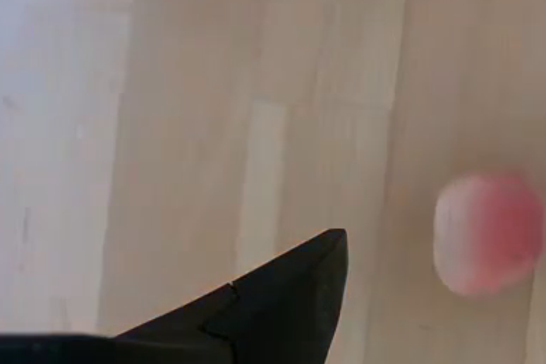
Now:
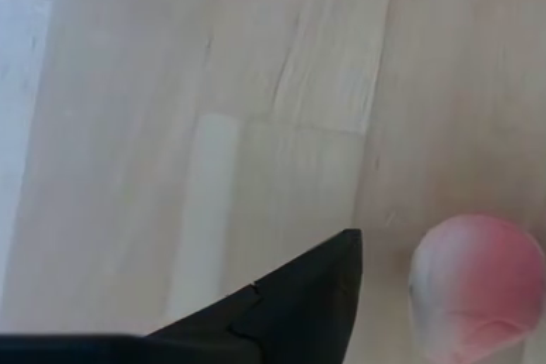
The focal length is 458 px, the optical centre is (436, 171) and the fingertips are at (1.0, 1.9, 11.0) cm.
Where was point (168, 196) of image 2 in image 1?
[230, 173]
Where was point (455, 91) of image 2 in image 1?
[465, 71]
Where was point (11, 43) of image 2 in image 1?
[99, 51]
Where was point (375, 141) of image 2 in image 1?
[400, 116]
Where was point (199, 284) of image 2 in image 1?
[259, 244]
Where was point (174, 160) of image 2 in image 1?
[234, 142]
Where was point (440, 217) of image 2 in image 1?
[457, 176]
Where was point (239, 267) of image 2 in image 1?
[292, 228]
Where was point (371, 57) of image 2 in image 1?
[393, 46]
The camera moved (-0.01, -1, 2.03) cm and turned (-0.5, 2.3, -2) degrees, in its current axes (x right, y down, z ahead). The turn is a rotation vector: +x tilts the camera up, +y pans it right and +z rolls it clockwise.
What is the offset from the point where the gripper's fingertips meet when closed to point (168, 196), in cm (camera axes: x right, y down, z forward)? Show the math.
Same point in image 1: (230, 173)
Lens distortion: small
With the camera's turn undone = (230, 173) rotated by (0.5, -2.3, 2) degrees = (208, 161)
Shift in x = 208 − 168 = 40 px
Pixels from centre = 208 − 436 = -228 px
Depth = (focal length × move right − pixels from centre × move ahead) / shift = (458 × (-0.01) − (-228) × 2.03) / 40 = (-4.58 − (-462.84)) / 40 = 458.26 / 40 = 11.5 cm
Right of the camera = (x − centre x) × depth / focal length = (168 − 436) × 11.5 / 458 = -6.7 cm
Down from the camera = (y − centre y) × depth / focal length = (196 − 171) × 11.5 / 458 = 0.6 cm
From the fingertips = (right, down, depth) − fingertips = (-6.7, 0.6, 11.5) − (1.0, 1.9, 11.0) = (-7.7, -1.3, 0.5) cm
Would the fingertips close on that exact spot? no
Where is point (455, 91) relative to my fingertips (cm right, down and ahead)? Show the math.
Same point in image 1: (465, 71)
Lens distortion: small
With the camera's turn undone = (465, 71) rotated by (0.5, -2.3, 2) degrees = (450, 68)
Shift in y = 68 − 91 = -23 px
Pixels from centre = 68 − 171 = -103 px
Depth = (focal length × move down − pixels from centre × move ahead) / shift = (458 × (-1) − (-103) × 2.03) / (-23) = (-458 − (-209.09)) / (-23) = -248.91 / (-23) = 10.8 cm
Right of the camera = (x − centre x) × depth / focal length = (455 − 436) × 10.8 / 458 = 0.4 cm
Down from the camera = (y − centre y) × depth / focal length = (91 − 171) × 10.8 / 458 = -1.9 cm
From the fingertips = (right, down, depth) − fingertips = (0.4, -1.9, 10.8) − (1.0, 1.9, 11.0) = (-0.6, -3.8, -0.2) cm
Would the fingertips close on that exact spot? no
